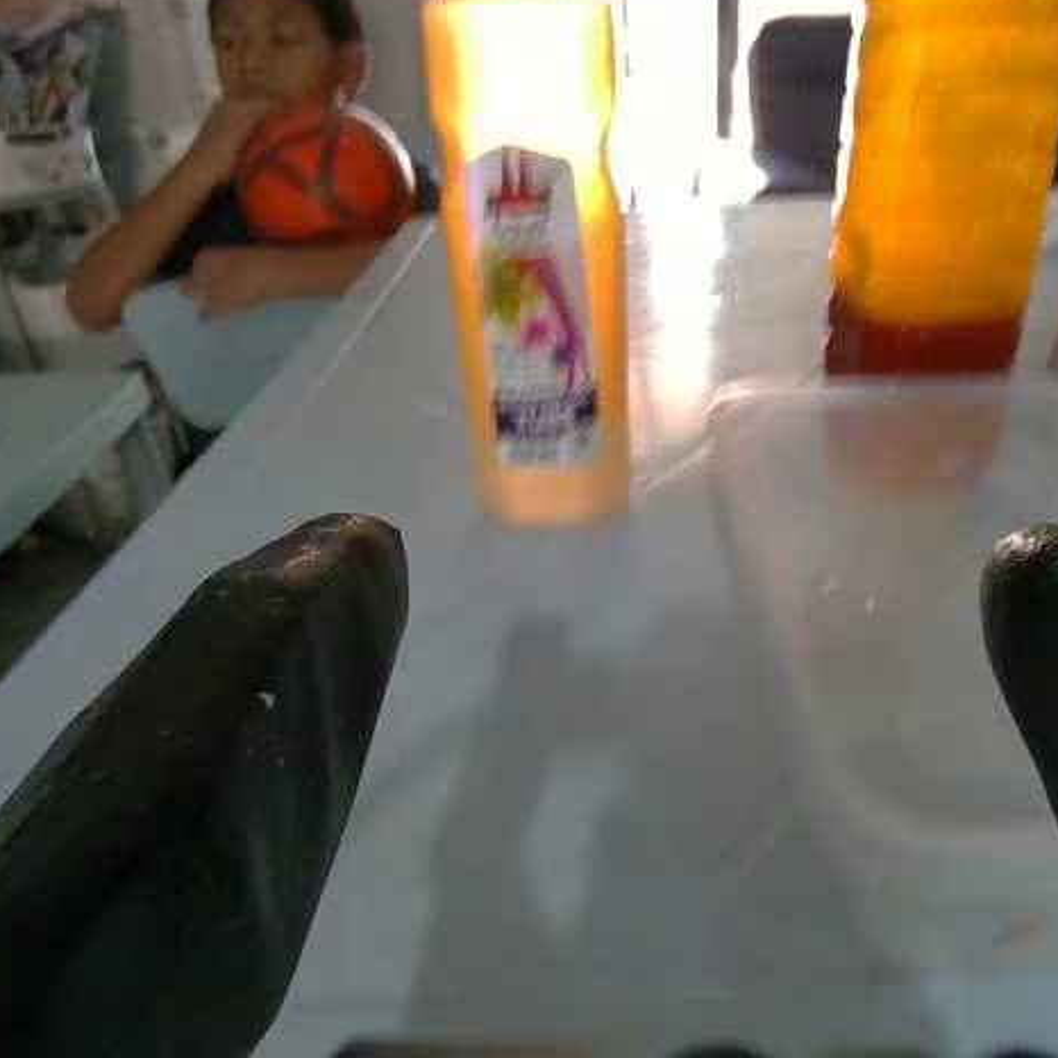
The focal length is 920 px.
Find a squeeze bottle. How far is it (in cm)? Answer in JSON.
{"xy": [527, 244], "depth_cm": 25.8}
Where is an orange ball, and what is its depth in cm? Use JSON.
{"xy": [309, 173], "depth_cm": 93.4}
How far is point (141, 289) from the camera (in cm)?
102.9
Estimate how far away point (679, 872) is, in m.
0.181
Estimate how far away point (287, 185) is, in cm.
93.5
